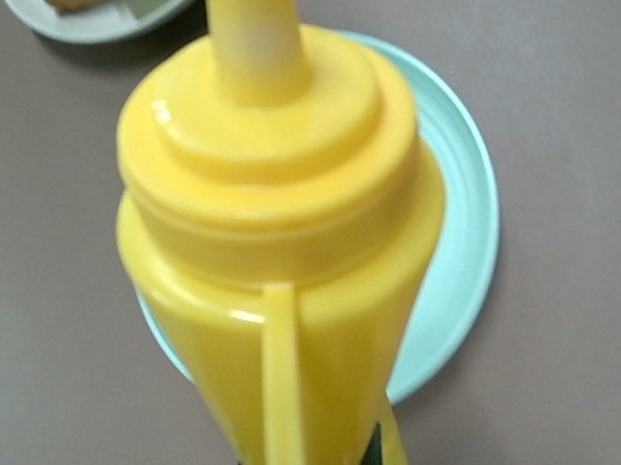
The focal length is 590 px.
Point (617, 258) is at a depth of 26.3 cm.
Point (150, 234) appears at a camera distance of 7.4 cm.
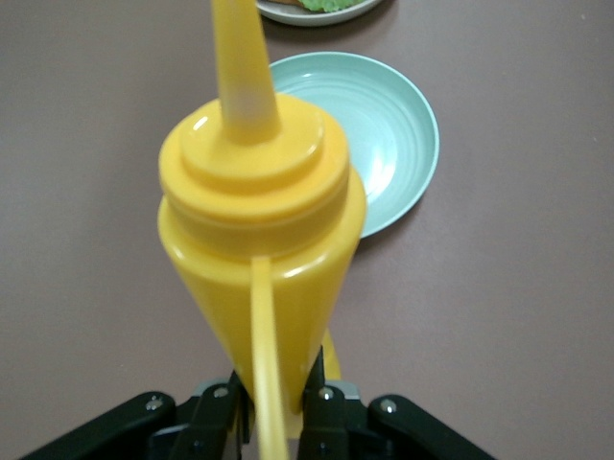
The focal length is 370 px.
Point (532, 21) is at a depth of 38.3 cm.
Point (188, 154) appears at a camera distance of 7.1 cm.
